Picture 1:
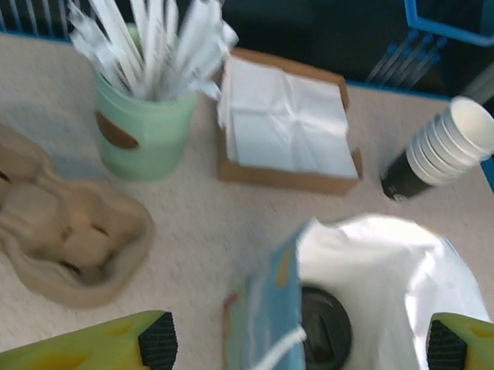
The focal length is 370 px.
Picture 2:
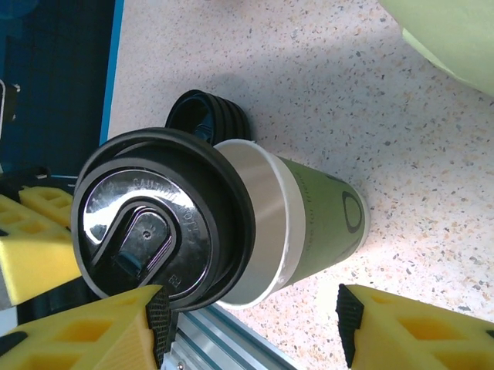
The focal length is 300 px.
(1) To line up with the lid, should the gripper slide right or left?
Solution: left
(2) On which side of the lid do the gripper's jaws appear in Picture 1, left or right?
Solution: left
